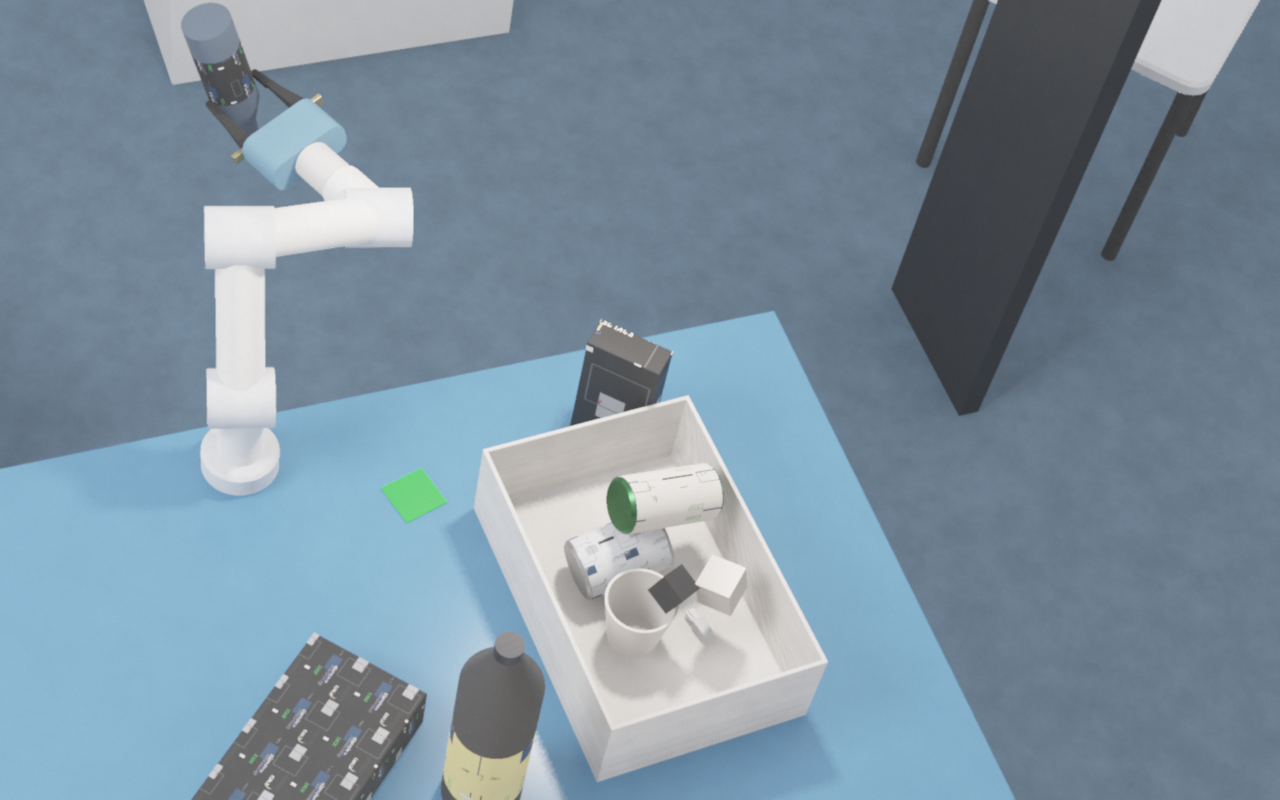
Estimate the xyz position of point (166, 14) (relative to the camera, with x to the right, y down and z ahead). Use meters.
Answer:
(-0.824, -0.671, 4.005)

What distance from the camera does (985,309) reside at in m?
3.75

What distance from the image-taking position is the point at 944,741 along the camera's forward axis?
2.63m

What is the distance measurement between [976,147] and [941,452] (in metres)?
0.53

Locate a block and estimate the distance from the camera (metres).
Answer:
[721,585], 2.565 metres

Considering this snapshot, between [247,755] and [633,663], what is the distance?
1.511 feet

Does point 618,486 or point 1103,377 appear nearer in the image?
point 618,486

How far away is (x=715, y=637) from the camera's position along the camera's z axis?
2.66 meters

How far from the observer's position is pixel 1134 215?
4.09 metres

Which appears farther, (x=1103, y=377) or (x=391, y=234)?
(x=1103, y=377)

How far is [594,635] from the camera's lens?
8.655 ft

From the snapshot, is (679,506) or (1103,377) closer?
(679,506)

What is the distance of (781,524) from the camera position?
2.77 meters

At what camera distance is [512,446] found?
8.656ft

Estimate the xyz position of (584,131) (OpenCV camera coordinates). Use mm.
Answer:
(-101, -488, 4185)

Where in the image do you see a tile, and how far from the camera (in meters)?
(414, 495), 2.717 meters

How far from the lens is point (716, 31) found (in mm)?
4390

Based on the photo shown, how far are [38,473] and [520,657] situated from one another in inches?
28.53

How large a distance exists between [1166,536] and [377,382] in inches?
52.51
